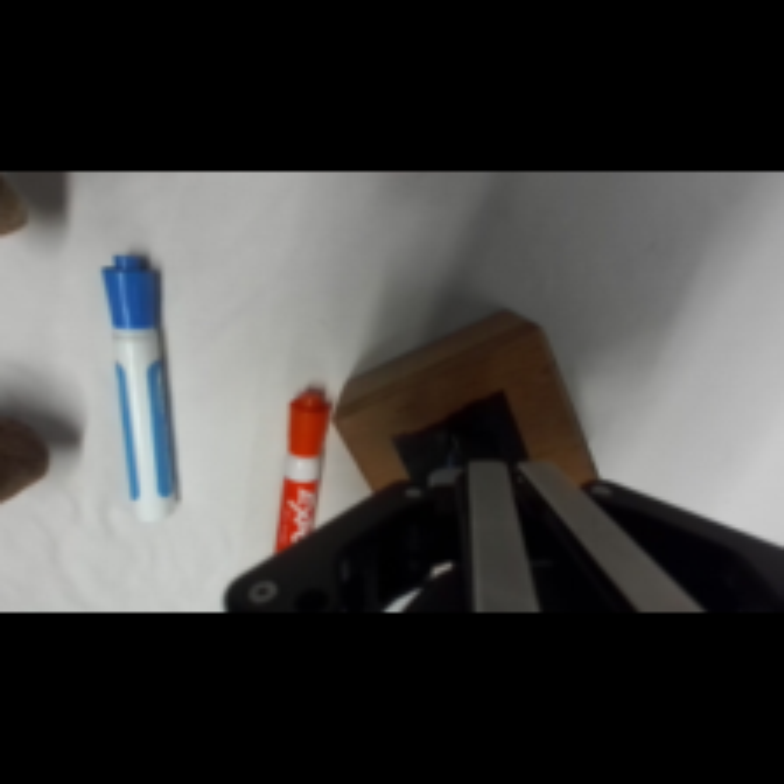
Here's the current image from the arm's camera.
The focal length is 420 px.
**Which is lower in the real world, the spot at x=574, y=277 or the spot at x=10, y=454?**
the spot at x=574, y=277

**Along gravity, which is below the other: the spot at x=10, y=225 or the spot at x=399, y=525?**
the spot at x=10, y=225

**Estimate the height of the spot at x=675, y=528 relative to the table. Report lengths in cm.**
approximately 10.7 cm

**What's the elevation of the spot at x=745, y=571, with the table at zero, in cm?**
approximately 11.9 cm

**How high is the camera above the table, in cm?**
approximately 18.6 cm

